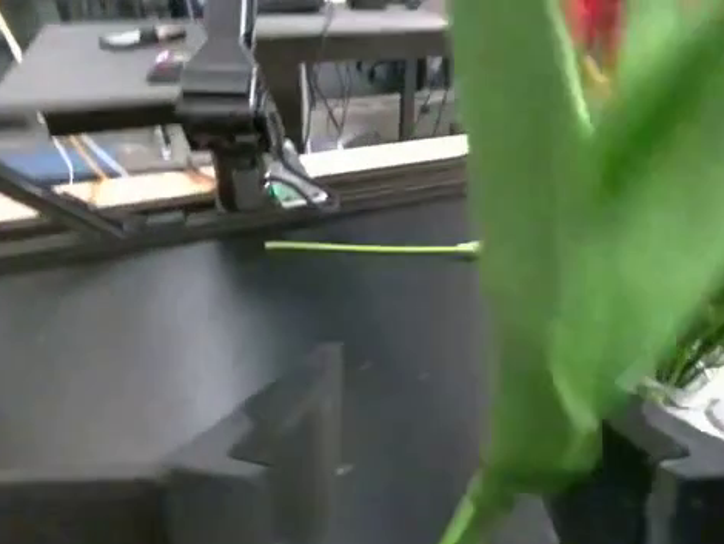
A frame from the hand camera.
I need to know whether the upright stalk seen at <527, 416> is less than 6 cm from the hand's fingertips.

Yes

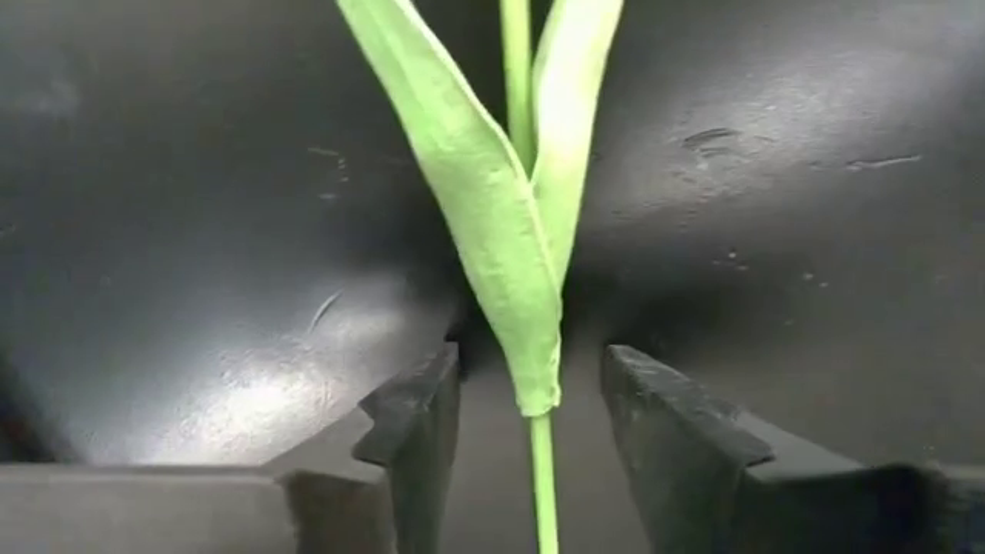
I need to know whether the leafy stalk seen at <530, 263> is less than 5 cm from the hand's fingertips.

Yes

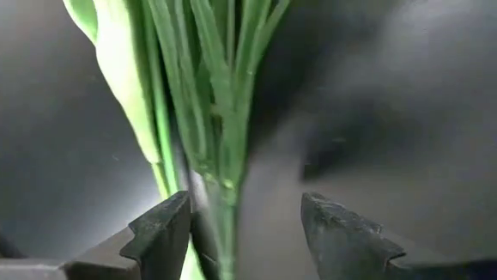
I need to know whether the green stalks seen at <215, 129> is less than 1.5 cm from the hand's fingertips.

No

